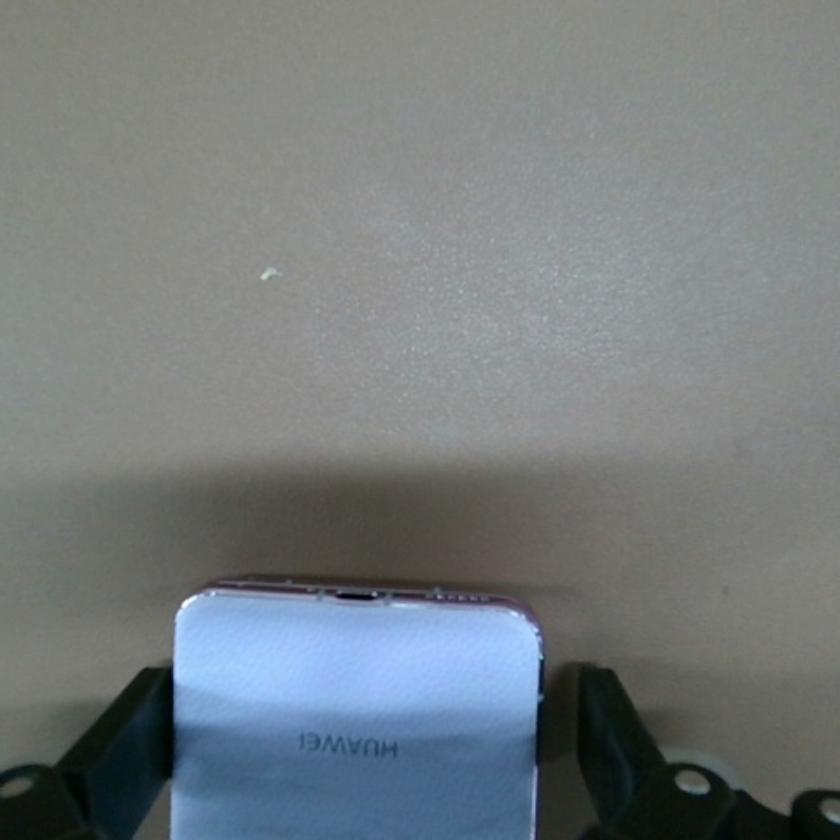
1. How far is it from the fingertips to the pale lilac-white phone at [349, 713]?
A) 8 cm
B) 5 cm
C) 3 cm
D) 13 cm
C
